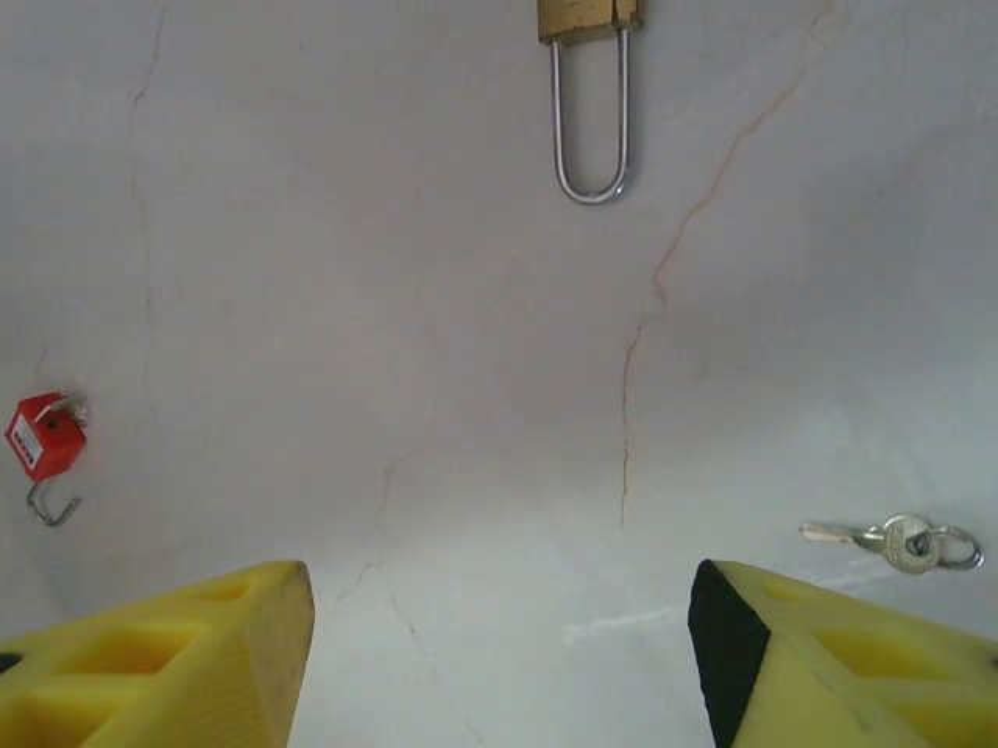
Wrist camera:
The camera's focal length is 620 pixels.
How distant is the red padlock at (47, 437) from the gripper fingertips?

Measured at the fingertips, my distance to the red padlock at (47, 437) is 0.385 m.

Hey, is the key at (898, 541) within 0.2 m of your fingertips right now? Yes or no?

Yes.

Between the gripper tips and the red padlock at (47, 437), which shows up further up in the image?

The red padlock at (47, 437) is further up in the image.

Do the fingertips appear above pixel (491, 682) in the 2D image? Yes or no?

Yes.

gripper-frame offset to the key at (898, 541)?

The hand-frame displacement from the fingertips to the key at (898, 541) is 0.113 m right, 0.048 m down and 0.065 m forward.

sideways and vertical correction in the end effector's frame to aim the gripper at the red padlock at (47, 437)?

The in-plane displacement from the gripper axis to the red padlock at (47, 437) amounts to 0.275 m left and 0.127 m down.

